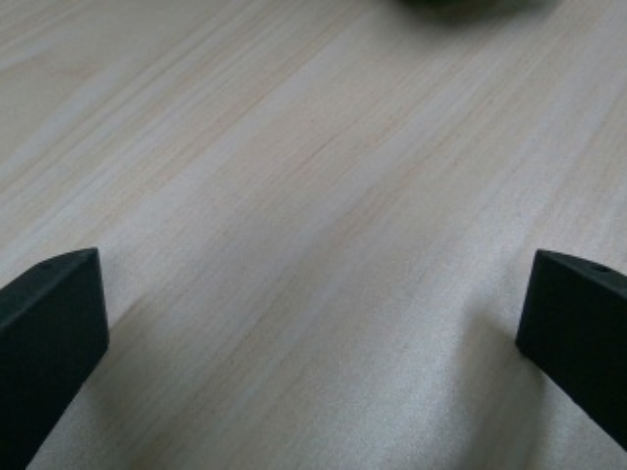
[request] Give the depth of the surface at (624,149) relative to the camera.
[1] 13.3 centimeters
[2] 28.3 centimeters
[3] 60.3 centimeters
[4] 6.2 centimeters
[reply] [1]
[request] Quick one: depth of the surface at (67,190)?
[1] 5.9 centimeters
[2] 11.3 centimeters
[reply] [2]
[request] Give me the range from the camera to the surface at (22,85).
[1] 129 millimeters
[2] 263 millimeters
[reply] [1]
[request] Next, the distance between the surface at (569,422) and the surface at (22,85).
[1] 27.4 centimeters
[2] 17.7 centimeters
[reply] [2]
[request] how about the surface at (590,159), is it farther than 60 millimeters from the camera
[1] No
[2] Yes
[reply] [2]
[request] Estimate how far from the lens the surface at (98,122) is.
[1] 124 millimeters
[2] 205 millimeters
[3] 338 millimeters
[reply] [1]
